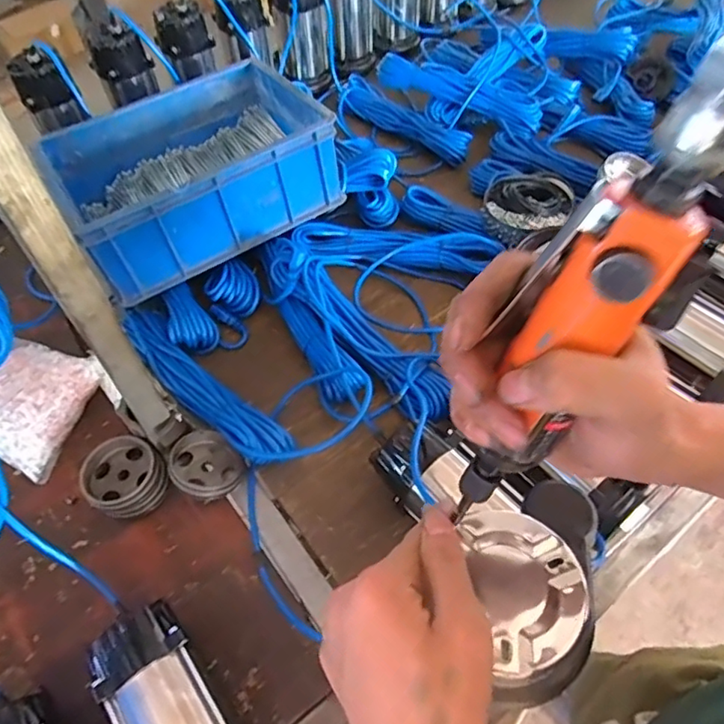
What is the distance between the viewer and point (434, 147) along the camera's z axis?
1.08 m

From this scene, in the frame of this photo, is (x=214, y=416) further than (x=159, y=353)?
No

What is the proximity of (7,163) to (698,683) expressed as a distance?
2.311 feet

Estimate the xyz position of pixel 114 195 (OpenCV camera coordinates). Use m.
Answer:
(-0.432, -0.290, 0.981)

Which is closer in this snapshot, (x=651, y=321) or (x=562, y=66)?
(x=651, y=321)

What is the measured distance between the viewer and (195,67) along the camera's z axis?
110.1cm

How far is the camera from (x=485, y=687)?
10.06 inches

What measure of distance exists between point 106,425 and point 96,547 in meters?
0.18

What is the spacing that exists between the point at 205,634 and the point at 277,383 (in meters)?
0.37

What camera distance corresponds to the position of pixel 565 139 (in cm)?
110.3

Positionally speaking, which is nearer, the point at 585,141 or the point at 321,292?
the point at 321,292

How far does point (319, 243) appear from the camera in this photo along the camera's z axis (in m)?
0.91

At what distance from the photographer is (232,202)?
822 mm

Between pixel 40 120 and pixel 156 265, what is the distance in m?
0.43

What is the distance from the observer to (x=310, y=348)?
0.79 meters

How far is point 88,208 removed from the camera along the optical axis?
0.97 meters

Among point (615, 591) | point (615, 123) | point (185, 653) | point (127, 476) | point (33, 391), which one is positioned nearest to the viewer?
point (185, 653)

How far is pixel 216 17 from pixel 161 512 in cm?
99.5

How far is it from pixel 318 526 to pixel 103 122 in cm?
74.9

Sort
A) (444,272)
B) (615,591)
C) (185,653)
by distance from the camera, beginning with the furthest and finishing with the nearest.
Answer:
(444,272)
(615,591)
(185,653)

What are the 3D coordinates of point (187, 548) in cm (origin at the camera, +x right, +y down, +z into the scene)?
(-21.0, 22.4, 67.7)

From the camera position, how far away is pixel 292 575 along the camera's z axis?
0.64 meters

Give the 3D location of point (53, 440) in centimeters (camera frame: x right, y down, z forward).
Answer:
(-41.7, 10.7, 76.2)
